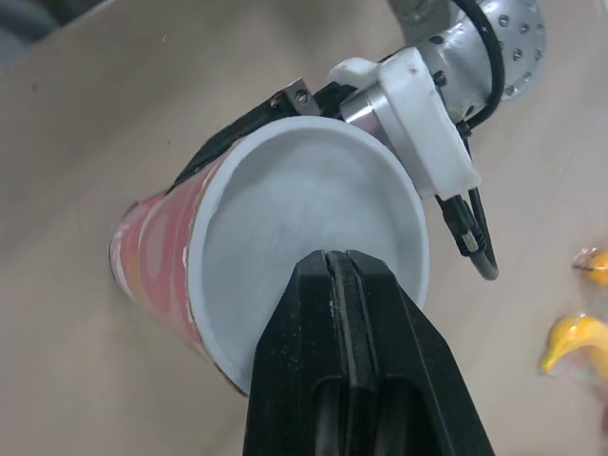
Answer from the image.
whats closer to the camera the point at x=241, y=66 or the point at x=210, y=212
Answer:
Of the point at x=241, y=66 and the point at x=210, y=212, the camera is closer to the point at x=210, y=212.
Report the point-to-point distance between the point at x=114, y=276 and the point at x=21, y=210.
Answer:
Between the point at x=114, y=276 and the point at x=21, y=210, the distance is 5.0 centimetres.
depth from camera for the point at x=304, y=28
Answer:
The point at x=304, y=28 has a depth from the camera of 24.7 centimetres.
